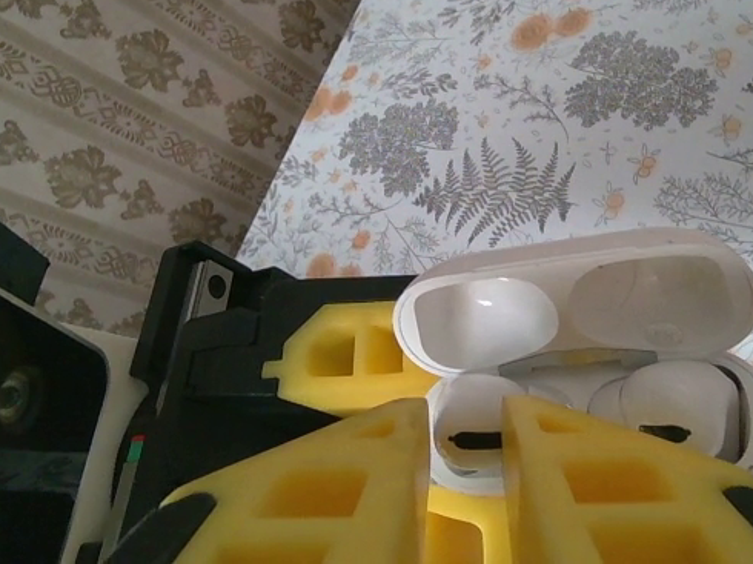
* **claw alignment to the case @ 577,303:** right: 0.018 metres, up: 0.014 metres
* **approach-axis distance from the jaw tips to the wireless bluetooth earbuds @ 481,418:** 0.007 metres
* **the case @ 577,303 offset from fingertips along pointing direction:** 0.012 metres
